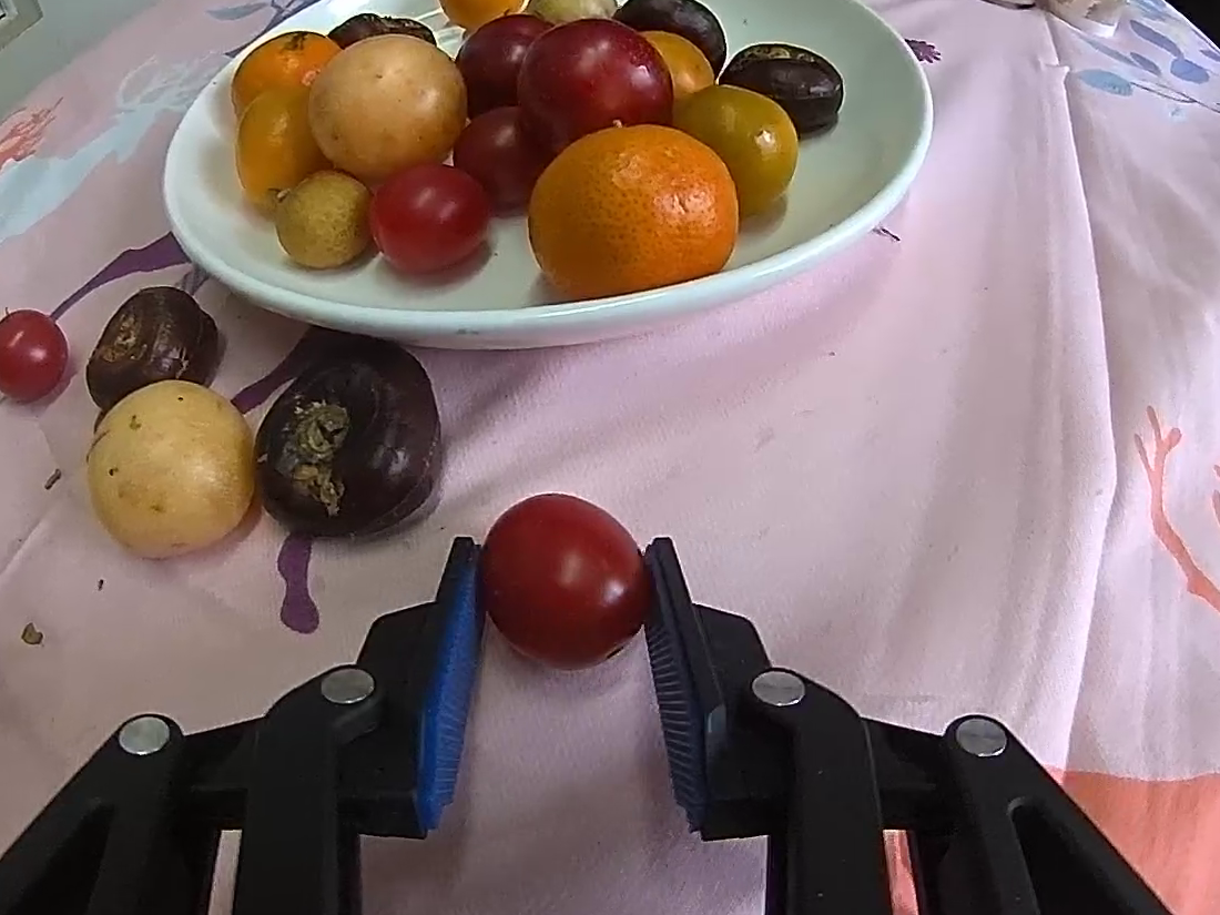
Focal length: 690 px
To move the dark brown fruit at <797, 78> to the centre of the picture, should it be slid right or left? Left.
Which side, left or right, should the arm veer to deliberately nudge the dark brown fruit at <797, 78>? Right.
